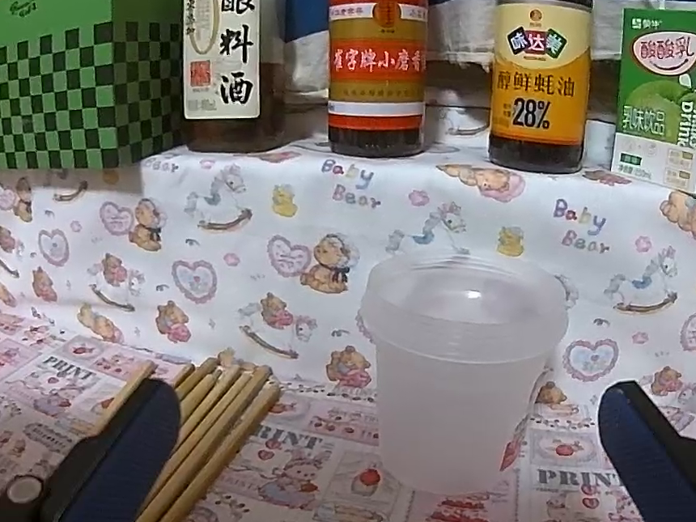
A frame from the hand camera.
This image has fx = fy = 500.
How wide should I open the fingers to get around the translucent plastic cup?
The translucent plastic cup is approximately 7.3 cm in width.

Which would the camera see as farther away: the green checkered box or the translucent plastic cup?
When the green checkered box and the translucent plastic cup are compared by camera distance, the farther is the green checkered box.

